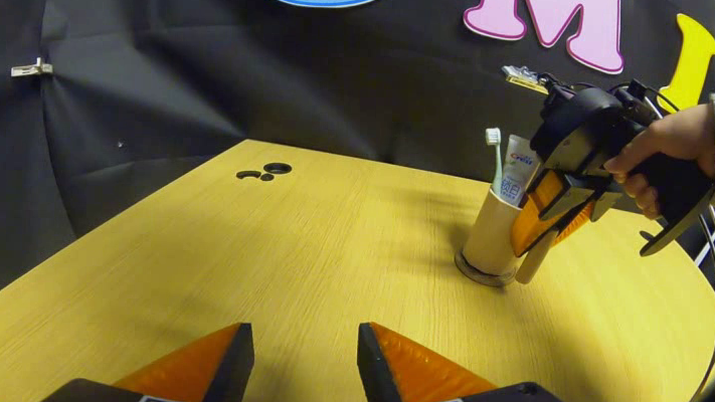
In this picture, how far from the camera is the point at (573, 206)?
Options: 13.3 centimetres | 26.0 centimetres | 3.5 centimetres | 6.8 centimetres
26.0 centimetres
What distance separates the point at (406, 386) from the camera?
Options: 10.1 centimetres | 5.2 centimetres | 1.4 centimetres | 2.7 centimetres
10.1 centimetres
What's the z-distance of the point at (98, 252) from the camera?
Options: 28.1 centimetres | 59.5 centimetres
28.1 centimetres
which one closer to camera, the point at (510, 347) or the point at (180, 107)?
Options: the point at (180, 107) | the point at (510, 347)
the point at (510, 347)
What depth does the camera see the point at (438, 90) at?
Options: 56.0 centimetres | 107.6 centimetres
56.0 centimetres
